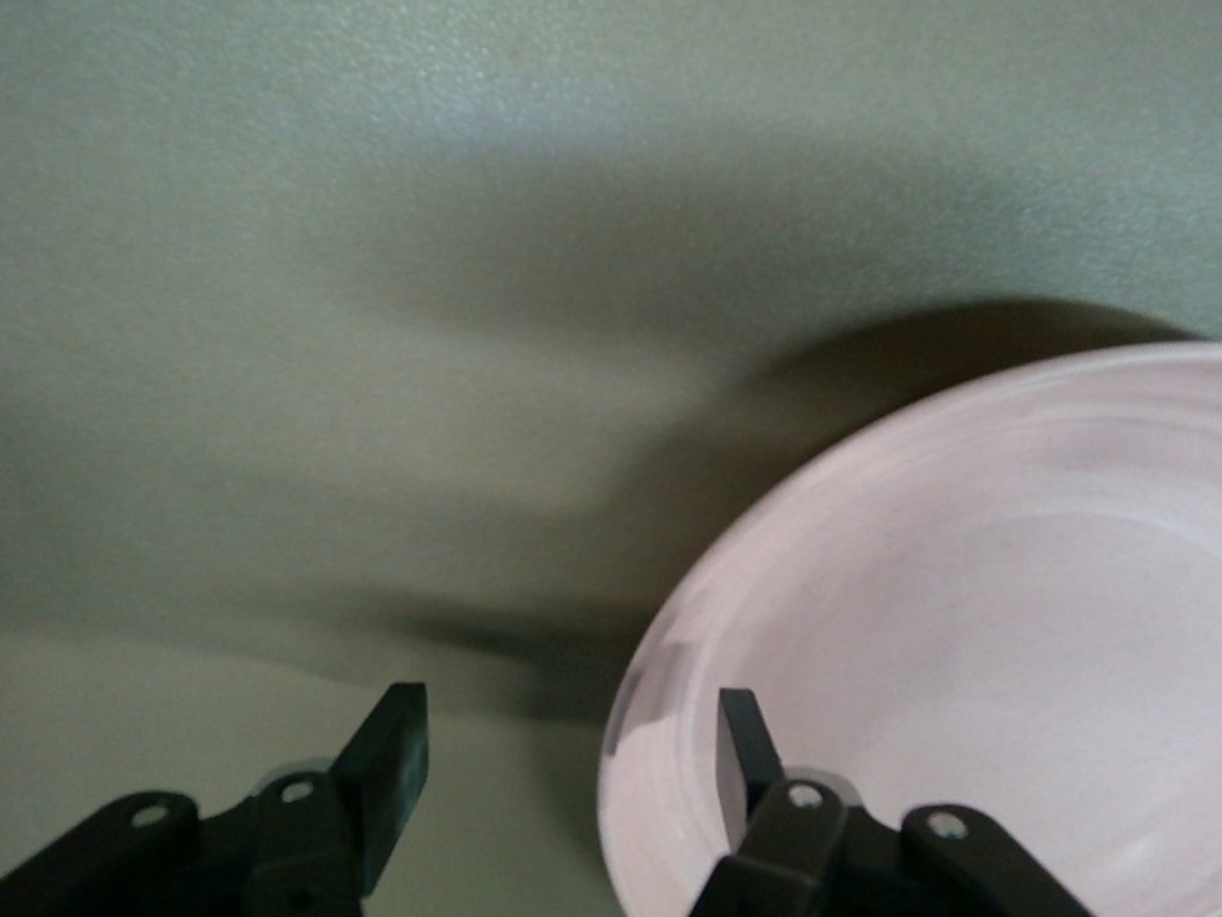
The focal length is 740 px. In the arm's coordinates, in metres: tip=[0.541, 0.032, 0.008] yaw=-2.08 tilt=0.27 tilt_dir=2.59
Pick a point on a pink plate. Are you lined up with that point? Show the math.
Pink plate: pixel (965, 612)
Going straight down, the gripper lands at: (574, 705)
Offset right in the picture ≈ 0.089 m
Offset up in the picture ≈ 0.026 m
Picture right, in the arm's axes = (cos(yaw), sin(yaw)) = (cos(-2.08), sin(-2.08)) = (-0.487, -0.873)
Picture up, in the arm's axes = (-sin(yaw), cos(yaw)) = (0.873, -0.487)
Move = offset right × picture right + offset up × picture up = 0.089 × (-0.487, -0.873) + 0.026 × (0.873, -0.487) = (-0.021, -0.090) m
Goal = tip + move = (0.541, 0.032) + (-0.021, -0.090) = (0.520, -0.058) m
Length of the move = √((-0.021)² + (-0.090)²) = 0.092 m
Lined up (within 0.02 m)? 0.092 ≥ 0.02, so no
